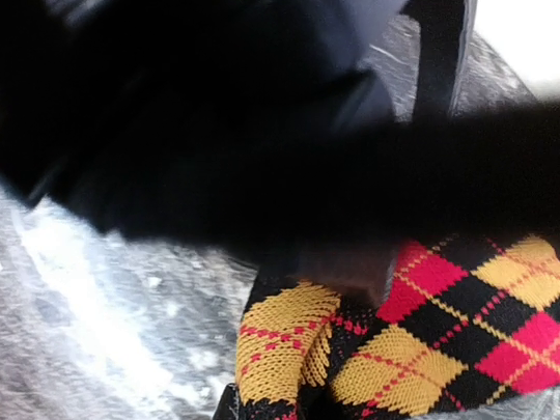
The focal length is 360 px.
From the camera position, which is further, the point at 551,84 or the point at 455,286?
the point at 551,84

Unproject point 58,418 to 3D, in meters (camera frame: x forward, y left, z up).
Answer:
(0.097, 0.080, -0.078)

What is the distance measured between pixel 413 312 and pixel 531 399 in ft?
0.260

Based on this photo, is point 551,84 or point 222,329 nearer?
point 222,329

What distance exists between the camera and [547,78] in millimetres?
147

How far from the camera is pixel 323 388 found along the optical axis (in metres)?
0.097

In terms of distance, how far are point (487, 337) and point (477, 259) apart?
1.19 inches

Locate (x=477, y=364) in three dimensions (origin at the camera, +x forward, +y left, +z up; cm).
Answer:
(11.0, -7.4, -5.7)

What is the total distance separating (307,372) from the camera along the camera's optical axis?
0.297 ft

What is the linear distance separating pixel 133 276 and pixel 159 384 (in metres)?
0.038

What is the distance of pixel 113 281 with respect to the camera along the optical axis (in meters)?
0.110

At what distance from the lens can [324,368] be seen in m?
0.096

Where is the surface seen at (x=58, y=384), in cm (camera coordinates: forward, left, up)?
(10.0, 7.9, -6.4)

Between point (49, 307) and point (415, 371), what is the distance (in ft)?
0.427

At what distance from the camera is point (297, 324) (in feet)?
0.302

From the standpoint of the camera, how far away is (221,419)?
6.4cm

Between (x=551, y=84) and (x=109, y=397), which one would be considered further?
(x=551, y=84)

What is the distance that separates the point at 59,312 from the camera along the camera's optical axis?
10.6cm

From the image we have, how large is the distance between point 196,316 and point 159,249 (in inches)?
1.01

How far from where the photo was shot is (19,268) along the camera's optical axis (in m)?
0.107

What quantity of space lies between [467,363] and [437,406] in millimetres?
19
